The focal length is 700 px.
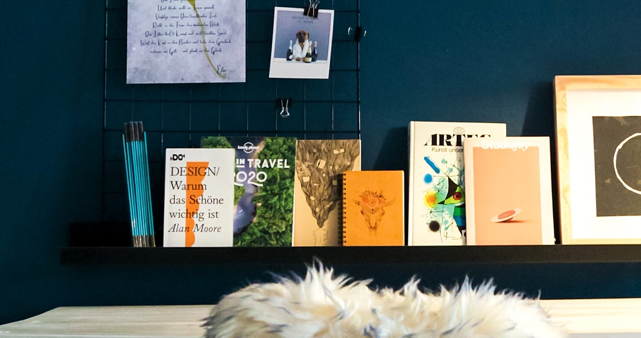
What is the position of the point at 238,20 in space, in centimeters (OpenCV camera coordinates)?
(-22, -41, 196)

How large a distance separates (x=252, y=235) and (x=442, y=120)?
23.8 inches

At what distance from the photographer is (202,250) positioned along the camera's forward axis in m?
1.79

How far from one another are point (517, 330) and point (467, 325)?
0.06 metres

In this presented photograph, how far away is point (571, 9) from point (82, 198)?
4.78 feet

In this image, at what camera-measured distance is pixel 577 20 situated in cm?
190

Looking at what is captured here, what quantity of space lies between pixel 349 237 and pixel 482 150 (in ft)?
1.36

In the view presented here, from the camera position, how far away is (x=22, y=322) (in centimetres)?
170

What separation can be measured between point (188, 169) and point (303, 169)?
292 mm

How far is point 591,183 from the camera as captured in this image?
1811mm

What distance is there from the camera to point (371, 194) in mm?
1783

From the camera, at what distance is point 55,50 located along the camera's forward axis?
2042mm

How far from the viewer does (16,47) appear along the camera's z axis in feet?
6.73

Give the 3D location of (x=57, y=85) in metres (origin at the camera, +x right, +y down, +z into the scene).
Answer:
(-0.72, -0.23, 2.03)

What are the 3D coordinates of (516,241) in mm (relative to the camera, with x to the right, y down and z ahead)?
(503, 186, 1738)

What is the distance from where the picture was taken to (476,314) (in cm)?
73

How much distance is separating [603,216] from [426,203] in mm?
481

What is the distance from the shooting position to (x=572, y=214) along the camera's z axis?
1796 millimetres
